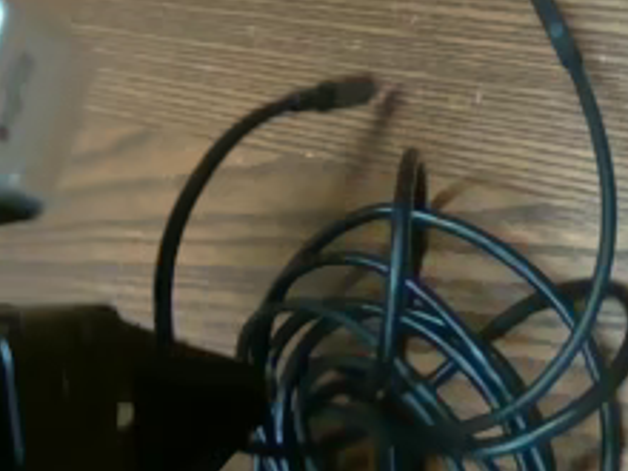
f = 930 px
camera-to-spot at pixel (27, 292) distance (centimetres)	42.2
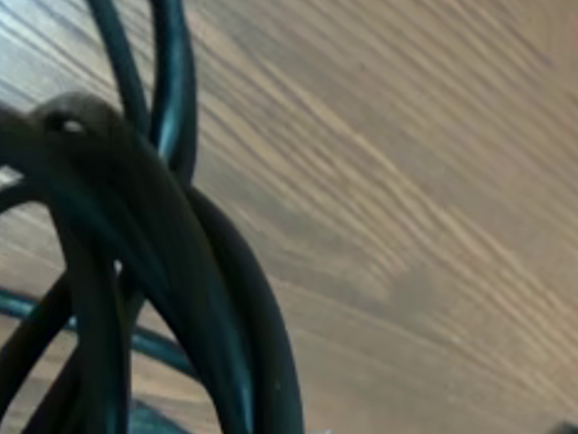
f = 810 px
camera-to-spot at pixel (502, 60) distance (centimetres)	49.5
